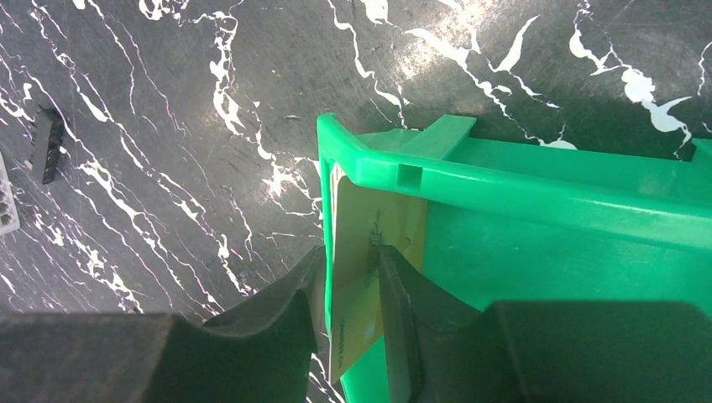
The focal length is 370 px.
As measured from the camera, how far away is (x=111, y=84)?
0.245 metres

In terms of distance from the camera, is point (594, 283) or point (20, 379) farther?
point (594, 283)

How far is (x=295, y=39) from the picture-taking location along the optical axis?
18.1 centimetres

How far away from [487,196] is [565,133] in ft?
0.277

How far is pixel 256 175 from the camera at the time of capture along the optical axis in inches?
8.89

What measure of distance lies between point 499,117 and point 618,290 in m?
0.093

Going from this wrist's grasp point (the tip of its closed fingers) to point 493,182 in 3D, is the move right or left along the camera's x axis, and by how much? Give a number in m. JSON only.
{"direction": "right", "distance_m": 0.035}

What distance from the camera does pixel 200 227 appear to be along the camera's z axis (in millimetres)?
266

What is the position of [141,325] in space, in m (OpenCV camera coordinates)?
(-0.020, 0.011, 0.033)

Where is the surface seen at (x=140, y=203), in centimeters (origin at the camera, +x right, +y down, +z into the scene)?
(-17.0, -0.1, 28.5)

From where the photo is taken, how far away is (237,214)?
24.6 cm

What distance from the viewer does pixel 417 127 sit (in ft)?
0.569

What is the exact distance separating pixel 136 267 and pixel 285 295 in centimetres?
29.8

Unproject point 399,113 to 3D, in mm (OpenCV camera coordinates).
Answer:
(20, -44, 174)

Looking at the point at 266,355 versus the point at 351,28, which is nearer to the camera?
the point at 266,355

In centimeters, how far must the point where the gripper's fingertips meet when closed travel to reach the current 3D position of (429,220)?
5.3

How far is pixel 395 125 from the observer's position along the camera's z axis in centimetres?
17.8

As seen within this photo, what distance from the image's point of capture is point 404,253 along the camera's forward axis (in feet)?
0.556

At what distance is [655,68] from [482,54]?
0.061m

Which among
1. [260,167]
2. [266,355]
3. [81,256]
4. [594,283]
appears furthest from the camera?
[81,256]

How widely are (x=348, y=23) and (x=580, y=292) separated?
0.164 meters

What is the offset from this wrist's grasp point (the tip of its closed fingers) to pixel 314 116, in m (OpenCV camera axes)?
(-0.020, -0.066, 0.044)

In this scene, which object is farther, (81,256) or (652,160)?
(81,256)

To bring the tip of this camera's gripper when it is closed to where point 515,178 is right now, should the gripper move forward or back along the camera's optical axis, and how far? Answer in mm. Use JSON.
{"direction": "back", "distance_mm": 62}

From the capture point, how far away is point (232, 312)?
0.081 metres

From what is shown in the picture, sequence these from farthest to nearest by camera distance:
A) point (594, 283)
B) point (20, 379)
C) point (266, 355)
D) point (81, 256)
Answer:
1. point (81, 256)
2. point (594, 283)
3. point (266, 355)
4. point (20, 379)
